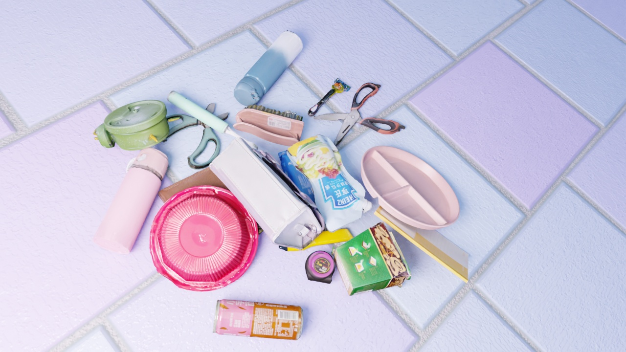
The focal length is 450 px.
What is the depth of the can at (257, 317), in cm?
76.3
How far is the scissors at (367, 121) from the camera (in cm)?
105.2
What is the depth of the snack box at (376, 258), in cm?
82.9
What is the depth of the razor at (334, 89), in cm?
105.5
